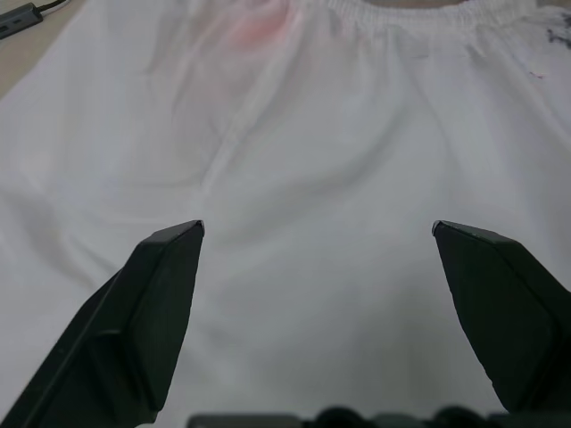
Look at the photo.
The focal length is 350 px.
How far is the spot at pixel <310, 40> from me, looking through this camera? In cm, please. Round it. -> About 28 centimetres from the camera.
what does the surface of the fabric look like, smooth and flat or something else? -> softly wrinkled with folds
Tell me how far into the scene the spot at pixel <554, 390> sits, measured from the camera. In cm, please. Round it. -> The depth is 6 centimetres.
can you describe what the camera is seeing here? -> a big piece of white fabric with a gathered edge at the top fills most of the view, with a faint pinkish patch and some dark marks near the top. two dark gripper fingers reach in from the left and right sides. a bit of a tan surface and a dark device with a cable show in the top left corner.
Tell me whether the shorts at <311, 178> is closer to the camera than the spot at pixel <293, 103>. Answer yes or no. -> Yes
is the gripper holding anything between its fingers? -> no, the fingers are open
